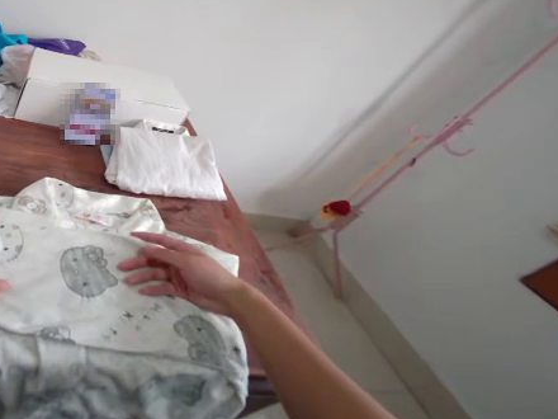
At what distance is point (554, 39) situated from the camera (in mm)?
1300

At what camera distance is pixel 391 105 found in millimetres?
1558

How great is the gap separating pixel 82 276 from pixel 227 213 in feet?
1.104

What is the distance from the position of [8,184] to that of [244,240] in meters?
0.398

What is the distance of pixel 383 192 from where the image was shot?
5.786 ft

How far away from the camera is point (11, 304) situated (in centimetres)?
40.2

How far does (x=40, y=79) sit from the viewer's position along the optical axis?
0.575m

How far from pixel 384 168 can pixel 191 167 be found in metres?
1.150

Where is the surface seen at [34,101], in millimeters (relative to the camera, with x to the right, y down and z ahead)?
(-418, -232, 594)

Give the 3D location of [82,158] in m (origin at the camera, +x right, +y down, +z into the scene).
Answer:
(-0.334, -0.098, 0.654)

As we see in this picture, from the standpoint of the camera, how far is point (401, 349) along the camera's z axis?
1.892m

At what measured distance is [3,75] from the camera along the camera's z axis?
2.181ft

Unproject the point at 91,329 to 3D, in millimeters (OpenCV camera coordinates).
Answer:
(-191, 169, 437)

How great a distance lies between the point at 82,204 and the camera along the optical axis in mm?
559

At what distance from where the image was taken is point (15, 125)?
621mm
